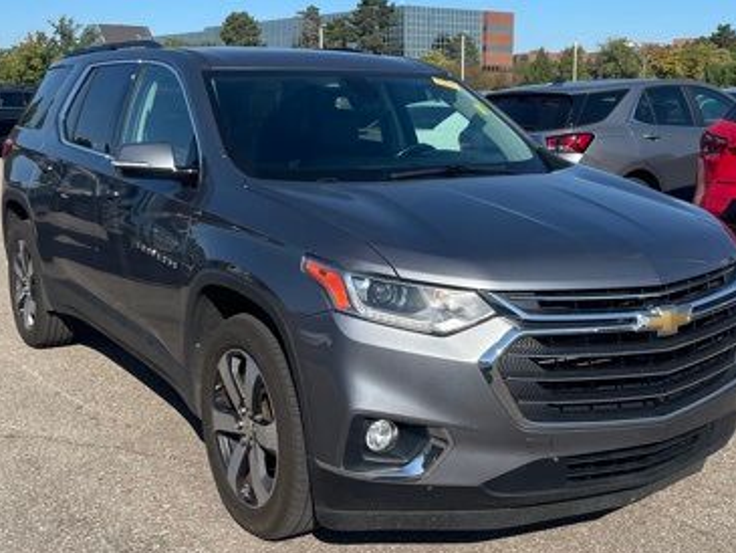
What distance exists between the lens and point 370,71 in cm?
497

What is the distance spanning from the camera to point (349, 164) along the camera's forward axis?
421 centimetres

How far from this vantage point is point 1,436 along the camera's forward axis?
497 centimetres

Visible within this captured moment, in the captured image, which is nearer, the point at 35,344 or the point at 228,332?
the point at 228,332

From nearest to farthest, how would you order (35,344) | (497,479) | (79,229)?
(497,479), (79,229), (35,344)

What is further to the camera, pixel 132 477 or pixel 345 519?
pixel 132 477

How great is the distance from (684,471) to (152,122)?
282cm

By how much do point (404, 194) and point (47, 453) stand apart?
2162 millimetres

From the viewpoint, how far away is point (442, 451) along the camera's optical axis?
124 inches

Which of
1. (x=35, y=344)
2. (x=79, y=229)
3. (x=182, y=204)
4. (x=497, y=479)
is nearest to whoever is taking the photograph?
(x=497, y=479)

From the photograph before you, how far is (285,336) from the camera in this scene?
3.40m

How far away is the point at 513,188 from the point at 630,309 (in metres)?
0.92

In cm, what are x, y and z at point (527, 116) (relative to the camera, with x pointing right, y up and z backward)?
(161, 162, -1029)

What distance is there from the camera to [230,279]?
370 centimetres

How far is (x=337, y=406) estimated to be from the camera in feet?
10.5

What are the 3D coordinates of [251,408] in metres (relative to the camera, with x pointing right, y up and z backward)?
(-0.42, -0.48, -3.72)

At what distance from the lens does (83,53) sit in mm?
6095

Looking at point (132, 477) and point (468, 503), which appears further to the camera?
point (132, 477)

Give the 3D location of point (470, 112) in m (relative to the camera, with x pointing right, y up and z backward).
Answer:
(0.52, 0.83, -5.14)

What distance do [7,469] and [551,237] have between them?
2.67 meters

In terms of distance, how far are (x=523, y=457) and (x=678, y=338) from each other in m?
0.70

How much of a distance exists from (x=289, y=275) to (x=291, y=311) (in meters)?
0.13

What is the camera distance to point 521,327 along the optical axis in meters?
3.15
